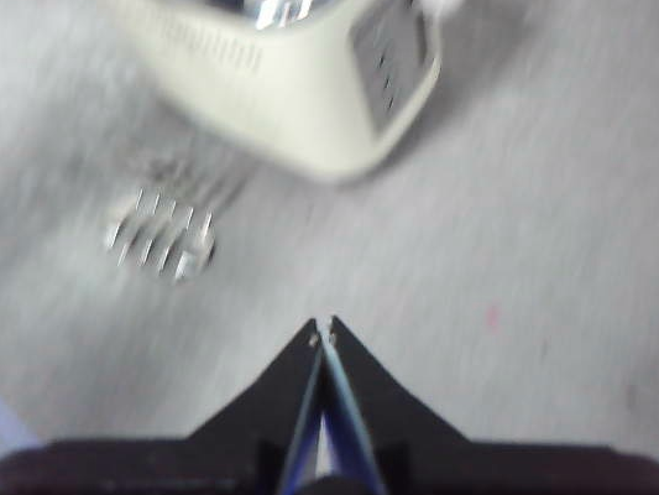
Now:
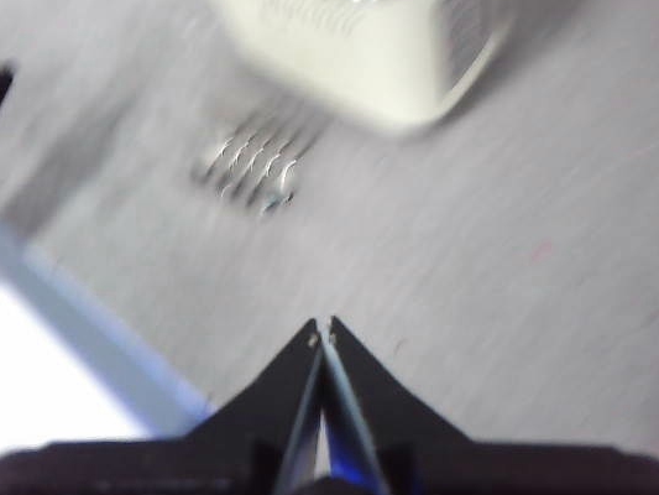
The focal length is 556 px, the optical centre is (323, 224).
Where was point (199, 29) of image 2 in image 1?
[119, 69]
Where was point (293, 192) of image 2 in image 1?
[214, 249]
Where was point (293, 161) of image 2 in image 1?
[214, 213]
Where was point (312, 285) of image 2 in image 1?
[233, 359]
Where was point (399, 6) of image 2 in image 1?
[313, 33]
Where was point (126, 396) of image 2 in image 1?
out of view
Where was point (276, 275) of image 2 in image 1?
[191, 348]
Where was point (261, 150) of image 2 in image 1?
[179, 200]
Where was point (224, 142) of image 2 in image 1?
[138, 193]
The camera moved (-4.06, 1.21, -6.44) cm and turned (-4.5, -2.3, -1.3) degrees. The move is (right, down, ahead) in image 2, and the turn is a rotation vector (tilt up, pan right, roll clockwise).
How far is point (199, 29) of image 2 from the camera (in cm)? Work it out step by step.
In image 1: (119, 69)
Lens distortion: small
With the camera's turn undone = (119, 69) rotated by (4.5, 2.3, 1.3) degrees = (143, 19)
Disparity in x = 143 - 199 = -56 px
Pixels from centre = 143 - 323 = -180 px
Depth = (focal length * move right - pixels from centre * move ahead) / disparity = (556 * (-4.06) - (-180) * (-6.44)) / (-56) = (-2257.36 - 1159.2) / (-56) = -3416.56 / (-56) = 61.0 cm
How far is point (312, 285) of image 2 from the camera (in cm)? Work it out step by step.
In image 1: (233, 359)
Lens distortion: small
With the camera's turn undone = (233, 359) rotated by (4.5, 2.3, 1.3) degrees = (255, 311)
Disparity in x = 255 - 312 = -57 px
Pixels from centre = 255 - 323 = -68 px
Depth = (focal length * move right - pixels from centre * move ahead) / disparity = (556 * (-4.06) - (-68) * (-6.44)) / (-57) = (-2257.36 - 437.92) / (-57) = -2695.28 / (-57) = 47.3 cm
